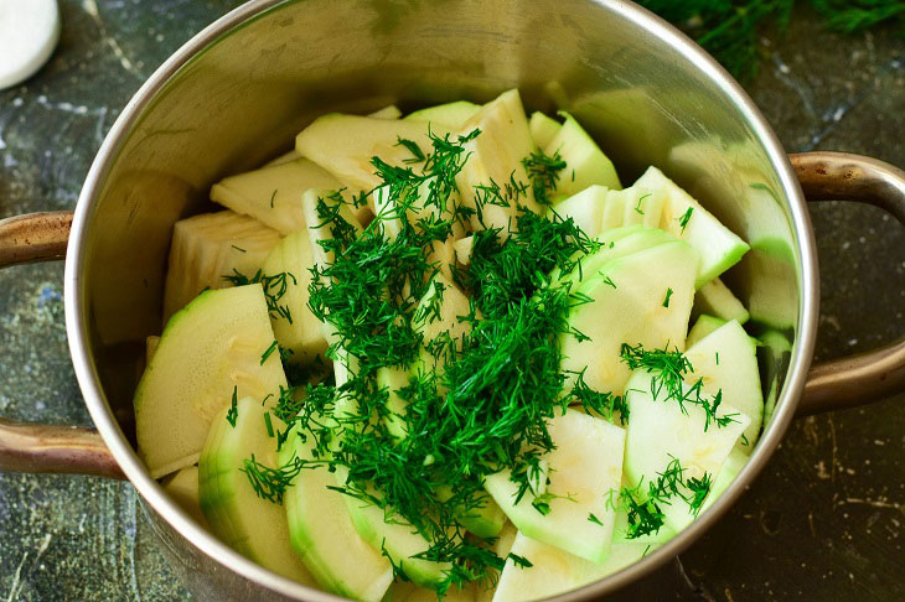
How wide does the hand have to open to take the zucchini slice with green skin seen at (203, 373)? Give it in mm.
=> 34
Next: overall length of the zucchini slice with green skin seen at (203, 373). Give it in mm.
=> 55
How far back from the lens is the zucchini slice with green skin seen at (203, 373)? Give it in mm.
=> 373
